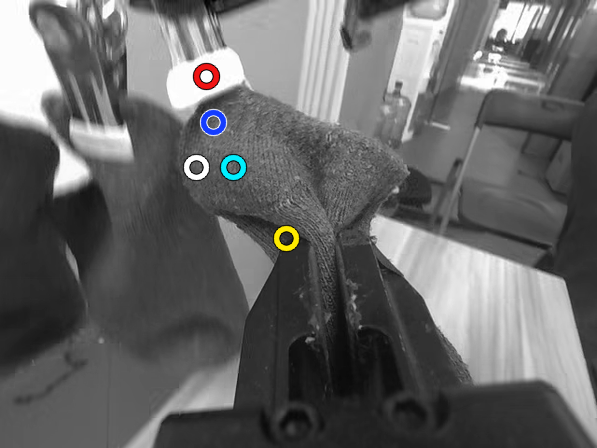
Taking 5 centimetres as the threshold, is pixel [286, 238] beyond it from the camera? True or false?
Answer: true
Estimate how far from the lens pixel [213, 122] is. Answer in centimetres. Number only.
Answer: 10.4
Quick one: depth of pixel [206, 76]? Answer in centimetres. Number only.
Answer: 10.3
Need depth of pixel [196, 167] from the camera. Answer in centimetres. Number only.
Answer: 10.2
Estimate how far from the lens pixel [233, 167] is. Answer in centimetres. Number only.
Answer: 9.7
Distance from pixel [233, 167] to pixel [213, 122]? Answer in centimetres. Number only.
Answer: 1.7
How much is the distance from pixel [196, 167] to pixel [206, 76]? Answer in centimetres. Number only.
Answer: 2.6
